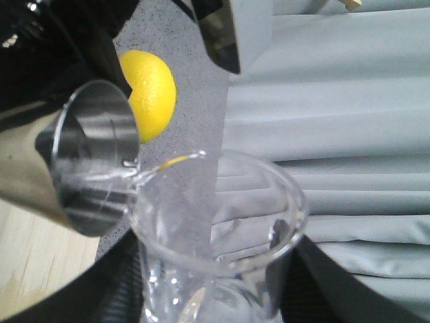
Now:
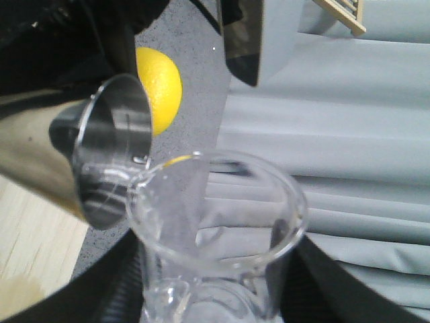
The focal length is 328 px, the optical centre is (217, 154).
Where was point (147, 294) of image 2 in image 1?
moved
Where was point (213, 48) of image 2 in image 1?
hidden
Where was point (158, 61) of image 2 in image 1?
[147, 62]
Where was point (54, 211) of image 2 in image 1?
hidden
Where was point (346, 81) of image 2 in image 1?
[346, 57]
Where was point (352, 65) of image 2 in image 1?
[351, 40]
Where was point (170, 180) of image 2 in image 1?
moved
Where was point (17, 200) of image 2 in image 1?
[24, 217]
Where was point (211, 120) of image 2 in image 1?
[214, 114]
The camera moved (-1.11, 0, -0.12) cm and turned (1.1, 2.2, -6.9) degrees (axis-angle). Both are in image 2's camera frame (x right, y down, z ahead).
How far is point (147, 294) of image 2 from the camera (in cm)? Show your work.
Same point in image 1: it moved, so can't triangulate
Depth by eye ~ 10.4 cm
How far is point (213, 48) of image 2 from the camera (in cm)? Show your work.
Same point in image 1: hidden, so can't triangulate
Depth by eye ~ 63.1 cm
